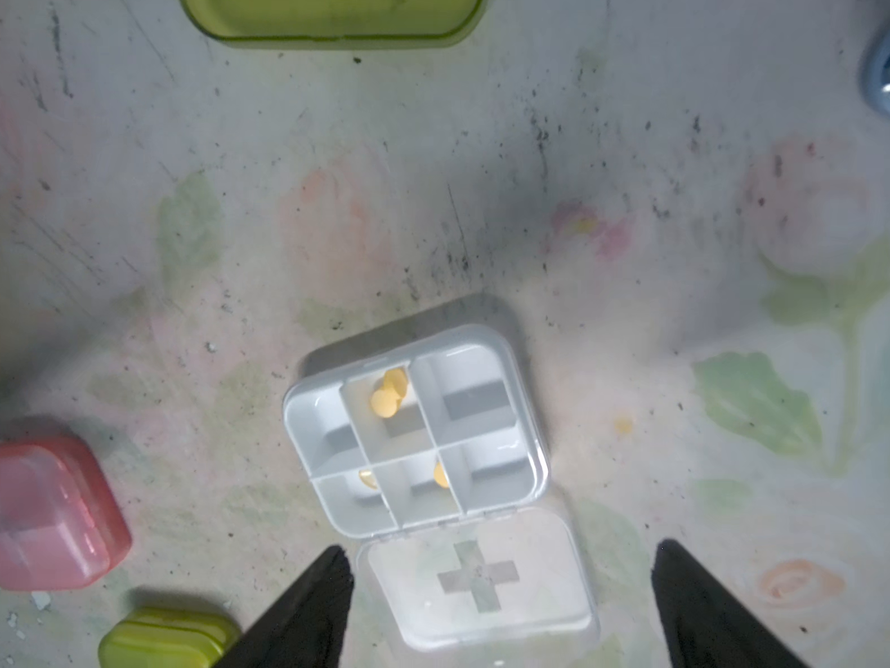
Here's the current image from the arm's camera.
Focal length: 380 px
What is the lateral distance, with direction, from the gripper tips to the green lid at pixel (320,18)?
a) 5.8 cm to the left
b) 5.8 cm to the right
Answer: a
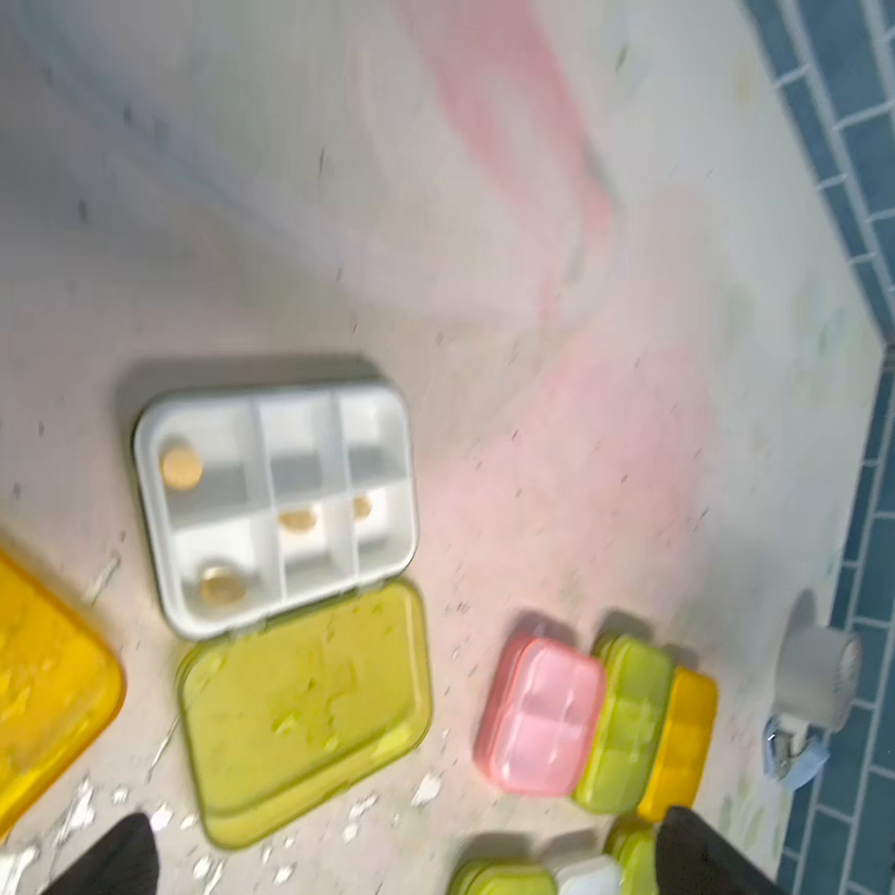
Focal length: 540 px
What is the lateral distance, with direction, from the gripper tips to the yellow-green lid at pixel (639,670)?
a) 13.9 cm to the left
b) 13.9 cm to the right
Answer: b
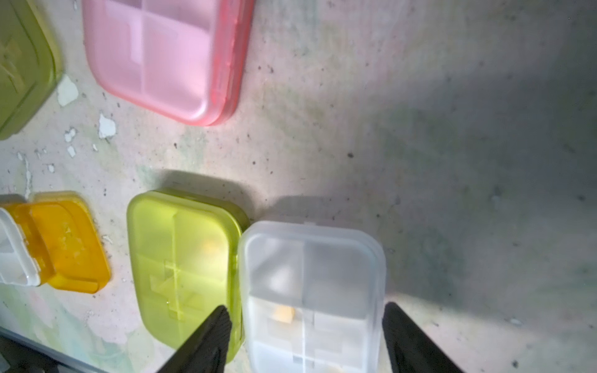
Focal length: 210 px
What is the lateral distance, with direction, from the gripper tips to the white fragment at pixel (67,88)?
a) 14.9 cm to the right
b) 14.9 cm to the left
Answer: b
